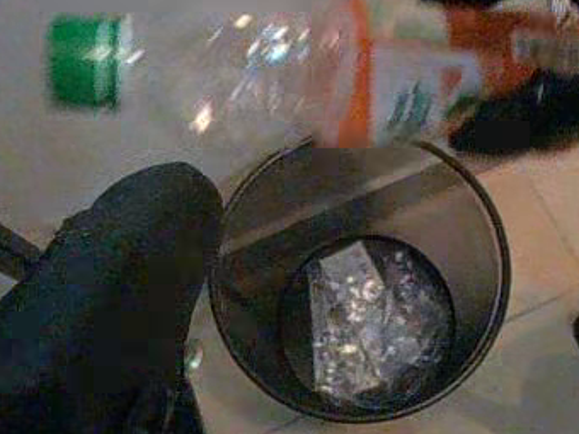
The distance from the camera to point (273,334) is 78.7 cm.
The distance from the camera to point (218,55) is 20.1 cm.
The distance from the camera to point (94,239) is 8.0 cm.
